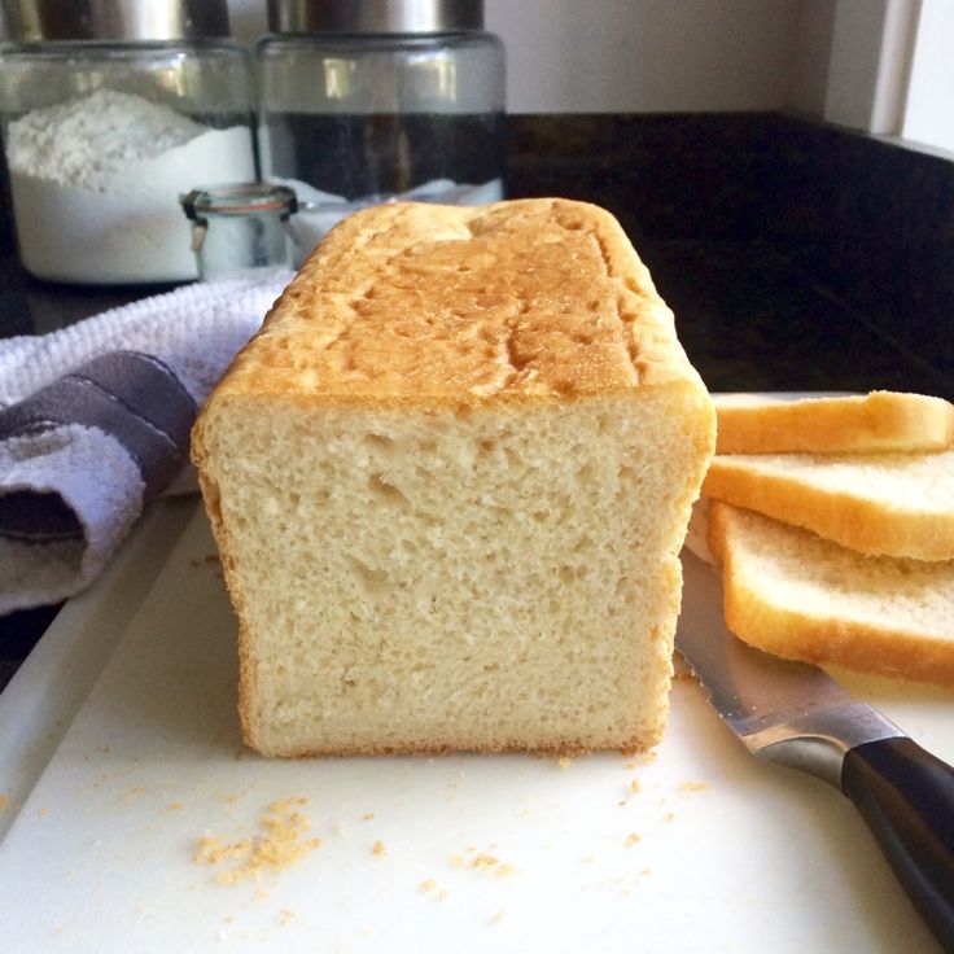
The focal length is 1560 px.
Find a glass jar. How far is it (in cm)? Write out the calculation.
Pixel: (240, 228)
Endpoints: (192, 236), (297, 210)
Size in the image = √((297 − 192)² + (236 − 210)²) = 108 px
Real size ≈ 5.0 cm
Distance = focal length × real size / size in the image = 1560 × 5.0 / 108 = 72.2 cm
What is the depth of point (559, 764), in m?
0.44
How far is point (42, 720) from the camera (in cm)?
45.1
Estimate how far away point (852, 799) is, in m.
0.41
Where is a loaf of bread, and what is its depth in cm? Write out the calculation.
Pixel: (458, 488)
Endpoints: (407, 748), (512, 204)
Size in the image = √((512 − 407)² + (748 − 204)²) = 554 px
Real size ≈ 15.2 cm
Distance = focal length × real size / size in the image = 1560 × 15.2 / 554 = 42.8 cm
